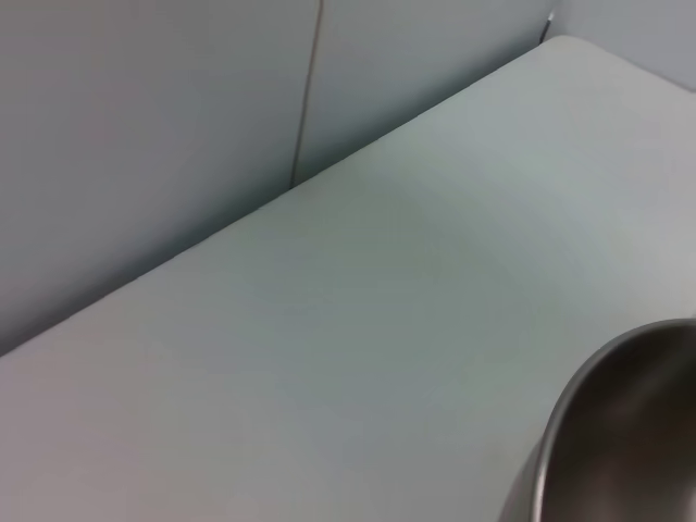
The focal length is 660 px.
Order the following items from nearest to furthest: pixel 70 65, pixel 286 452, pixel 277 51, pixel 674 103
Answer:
pixel 70 65, pixel 286 452, pixel 277 51, pixel 674 103

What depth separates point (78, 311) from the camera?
0.374m

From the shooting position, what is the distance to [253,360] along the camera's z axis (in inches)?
13.73

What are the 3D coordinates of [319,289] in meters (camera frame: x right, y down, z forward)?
(-0.013, 0.015, 0.390)

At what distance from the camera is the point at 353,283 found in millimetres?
398

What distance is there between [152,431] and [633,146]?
0.445m

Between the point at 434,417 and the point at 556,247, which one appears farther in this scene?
the point at 556,247

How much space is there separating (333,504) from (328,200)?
0.679 ft

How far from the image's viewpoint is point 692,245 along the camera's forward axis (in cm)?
47.6

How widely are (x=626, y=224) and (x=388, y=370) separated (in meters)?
0.233

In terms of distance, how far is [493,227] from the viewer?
1.486ft

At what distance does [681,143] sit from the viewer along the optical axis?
57.0 cm

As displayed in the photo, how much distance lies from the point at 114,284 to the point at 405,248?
178mm

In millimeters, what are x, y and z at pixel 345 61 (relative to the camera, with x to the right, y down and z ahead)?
(3, -132, 433)

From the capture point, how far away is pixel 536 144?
0.532 metres

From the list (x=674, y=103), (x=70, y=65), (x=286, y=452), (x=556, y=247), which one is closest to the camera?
(x=70, y=65)

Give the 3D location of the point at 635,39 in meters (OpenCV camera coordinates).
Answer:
(0.288, -0.220, 0.654)

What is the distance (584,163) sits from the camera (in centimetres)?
52.4

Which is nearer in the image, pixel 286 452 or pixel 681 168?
pixel 286 452

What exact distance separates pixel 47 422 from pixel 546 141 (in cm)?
41.4

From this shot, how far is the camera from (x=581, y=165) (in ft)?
1.708

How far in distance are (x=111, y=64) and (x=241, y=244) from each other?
5.59 inches

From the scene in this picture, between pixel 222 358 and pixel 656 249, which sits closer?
pixel 222 358
